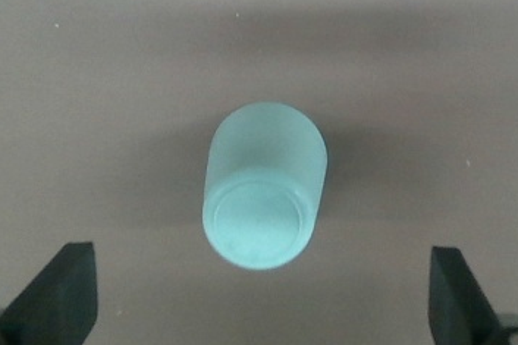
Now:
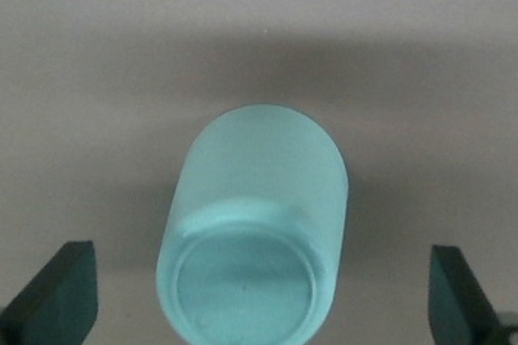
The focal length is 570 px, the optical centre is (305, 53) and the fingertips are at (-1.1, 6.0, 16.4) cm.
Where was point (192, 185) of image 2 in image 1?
[219, 159]
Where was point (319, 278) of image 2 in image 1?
[304, 212]
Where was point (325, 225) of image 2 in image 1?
[308, 181]
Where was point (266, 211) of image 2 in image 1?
[269, 174]
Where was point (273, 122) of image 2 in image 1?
[271, 115]
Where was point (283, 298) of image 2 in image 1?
[283, 226]
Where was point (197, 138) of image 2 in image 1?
[220, 125]
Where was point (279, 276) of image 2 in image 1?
[280, 213]
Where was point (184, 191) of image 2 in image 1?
[214, 163]
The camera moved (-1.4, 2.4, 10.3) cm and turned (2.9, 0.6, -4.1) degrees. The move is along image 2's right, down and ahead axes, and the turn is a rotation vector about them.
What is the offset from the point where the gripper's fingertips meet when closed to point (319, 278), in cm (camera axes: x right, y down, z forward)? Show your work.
Same point in image 1: (304, 212)
Lens distortion: small
Corrected for the turn = (304, 212) rotated by (-2.9, -0.6, 4.1) degrees = (285, 243)
Parallax in y = 243 - 278 = -35 px
Pixels from centre = 243 - 53 = 190 px
Depth = (focal length × move down - pixels from centre × move ahead) / parallax = (570 × 2.4 - 190 × 10.3) / (-35) = (1368 - 1957) / (-35) = -589 / (-35) = 16.8 cm
Right of the camera = (x - centre x) × depth / focal length = (319 - 305) × 16.8 / 570 = 0.4 cm
Down from the camera = (y - centre y) × depth / focal length = (278 - 53) × 16.8 / 570 = 6.6 cm
Offset = (right, down, depth) - fingertips = (0.4, 6.6, 16.8) - (-1.1, 6.0, 16.4) = (1.5, 0.6, 0.4) cm
Would closing now pinch that exact spot? yes
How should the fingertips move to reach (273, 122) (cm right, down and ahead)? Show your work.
Same point in image 1: (271, 115)
Lens distortion: small
Corrected for the turn = (271, 115) rotated by (-2.9, -0.6, 4.1) degrees = (259, 142)
Parallax in y = 142 - 122 = 20 px
Pixels from centre = 142 - 53 = 89 px
Depth = (focal length × move down - pixels from centre × move ahead) / parallax = (570 × 2.4 - 89 × 10.3) / 20 = (1368 - 916.7) / 20 = 451.3 / 20 = 22.6 cm
Right of the camera = (x - centre x) × depth / focal length = (273 - 305) × 22.6 / 570 = -1.3 cm
Down from the camera = (y - centre y) × depth / focal length = (122 - 53) × 22.6 / 570 = 2.7 cm
Offset = (right, down, depth) - fingertips = (-1.3, 2.7, 22.6) - (-1.1, 6.0, 16.4) = (-0.2, -3.3, 6.2) cm
Would closing now pinch that exact spot? no
